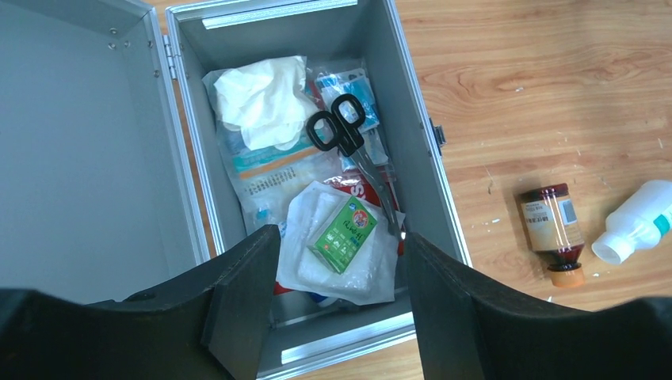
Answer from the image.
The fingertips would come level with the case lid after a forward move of 0.070 m.
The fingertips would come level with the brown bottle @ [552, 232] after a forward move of 0.101 m.
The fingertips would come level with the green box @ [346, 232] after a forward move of 0.072 m.
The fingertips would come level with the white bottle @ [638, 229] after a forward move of 0.109 m.
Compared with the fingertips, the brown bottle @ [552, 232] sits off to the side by 0.199 m right.
